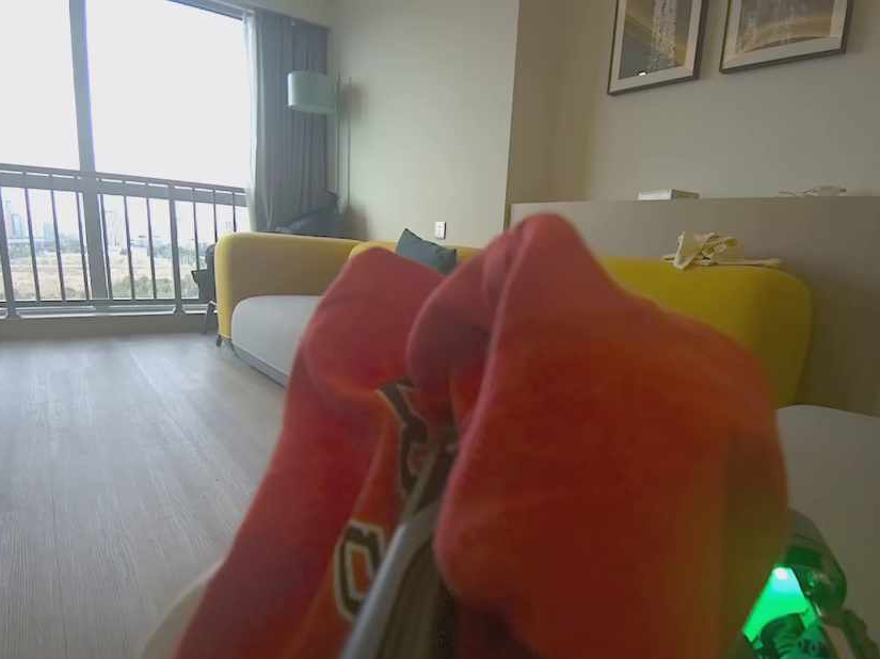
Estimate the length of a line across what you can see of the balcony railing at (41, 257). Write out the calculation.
Real size ≈ 74.9 cm
Endpoints: (38, 307), (49, 168)
Apparent size = √((49 - 38)² + (307 - 168)²) = 139 px
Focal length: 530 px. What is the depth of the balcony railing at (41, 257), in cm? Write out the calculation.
Depth = focal length × real size / apparent size = 530 × 74.9 / 139 = 285.6 cm
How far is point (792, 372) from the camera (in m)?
1.405
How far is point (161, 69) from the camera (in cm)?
295.6
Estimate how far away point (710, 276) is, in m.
1.327
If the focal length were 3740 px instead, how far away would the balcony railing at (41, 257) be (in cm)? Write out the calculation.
Depth = focal length × real size / apparent size = 3740 × 74.9 / 139 = 2015.3 cm
